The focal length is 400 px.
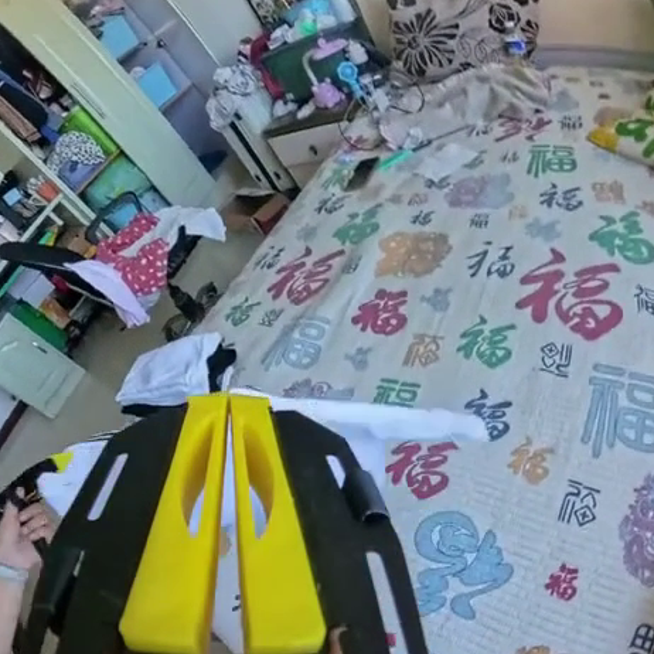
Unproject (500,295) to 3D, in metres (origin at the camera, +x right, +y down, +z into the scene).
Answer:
(0.355, -0.073, 0.804)

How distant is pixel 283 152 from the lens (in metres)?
2.105

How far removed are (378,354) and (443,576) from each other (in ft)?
1.465

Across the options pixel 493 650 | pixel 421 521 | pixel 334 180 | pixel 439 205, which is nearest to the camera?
pixel 493 650

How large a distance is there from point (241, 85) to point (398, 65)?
2.760 ft

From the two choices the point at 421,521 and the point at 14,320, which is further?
the point at 14,320

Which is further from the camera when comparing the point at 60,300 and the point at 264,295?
the point at 60,300

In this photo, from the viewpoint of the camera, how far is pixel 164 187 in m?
2.596

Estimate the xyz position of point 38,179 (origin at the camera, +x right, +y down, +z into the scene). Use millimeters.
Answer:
(-1708, -1029, 2011)

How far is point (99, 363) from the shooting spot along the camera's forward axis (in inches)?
92.66

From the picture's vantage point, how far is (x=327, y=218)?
4.197 feet

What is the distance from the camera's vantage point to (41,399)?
212.5 centimetres

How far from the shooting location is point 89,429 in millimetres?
1928

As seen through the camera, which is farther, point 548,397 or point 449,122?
point 449,122

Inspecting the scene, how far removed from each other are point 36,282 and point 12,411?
109.4 centimetres

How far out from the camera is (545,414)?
610 mm

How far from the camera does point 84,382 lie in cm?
229.3

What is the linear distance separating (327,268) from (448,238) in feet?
1.071

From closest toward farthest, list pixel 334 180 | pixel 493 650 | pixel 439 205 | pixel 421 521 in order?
pixel 493 650 → pixel 421 521 → pixel 439 205 → pixel 334 180

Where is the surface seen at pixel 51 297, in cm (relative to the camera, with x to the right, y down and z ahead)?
(-186.2, -27.8, 232.8)

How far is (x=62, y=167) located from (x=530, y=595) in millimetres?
2873

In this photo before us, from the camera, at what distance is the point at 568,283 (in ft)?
2.477

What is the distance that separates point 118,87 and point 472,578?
3.043 m
